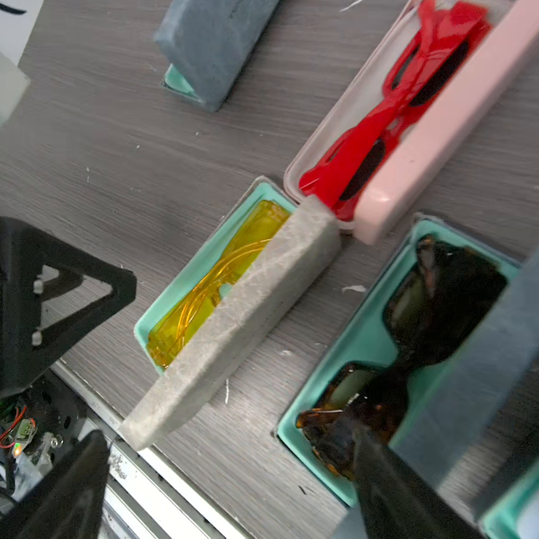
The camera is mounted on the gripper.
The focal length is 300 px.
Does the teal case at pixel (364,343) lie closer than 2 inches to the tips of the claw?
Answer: no
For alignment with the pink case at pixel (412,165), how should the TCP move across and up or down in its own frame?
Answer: right by 2.9 inches and up by 2.7 inches
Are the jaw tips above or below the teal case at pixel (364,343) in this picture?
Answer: below
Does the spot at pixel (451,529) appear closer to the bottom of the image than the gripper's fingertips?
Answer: yes
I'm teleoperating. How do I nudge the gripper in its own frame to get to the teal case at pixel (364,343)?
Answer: right by 3.2 inches, down by 1.5 inches and forward by 3.7 inches
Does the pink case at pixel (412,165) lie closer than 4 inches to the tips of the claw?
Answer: no
